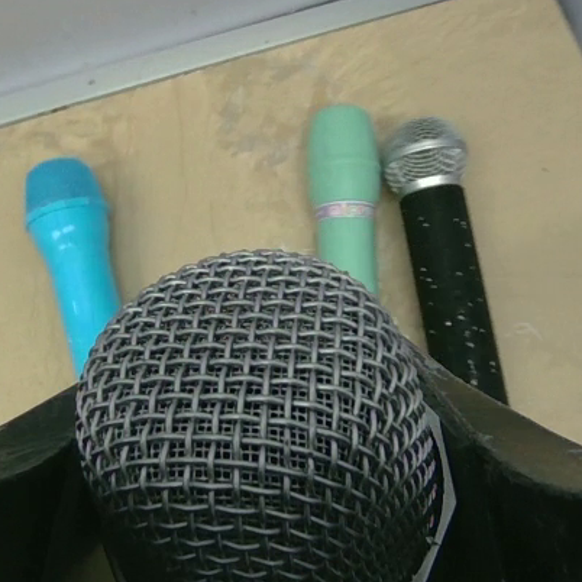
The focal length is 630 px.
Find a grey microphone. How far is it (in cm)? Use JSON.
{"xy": [262, 443], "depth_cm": 7.2}
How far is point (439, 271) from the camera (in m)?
0.356
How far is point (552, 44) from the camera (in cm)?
42.7
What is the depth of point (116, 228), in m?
0.400
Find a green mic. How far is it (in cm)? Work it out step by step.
Position in the image: (343, 157)
Endpoints: (311, 201), (378, 197)
Span in the image = sqrt((378 - 311)^2 + (201 - 197)^2) = 67 px
Physical span: about 3.9 cm
Depth = focal length * physical span / span in the image = 630 * 3.9 / 67 = 36.7 cm
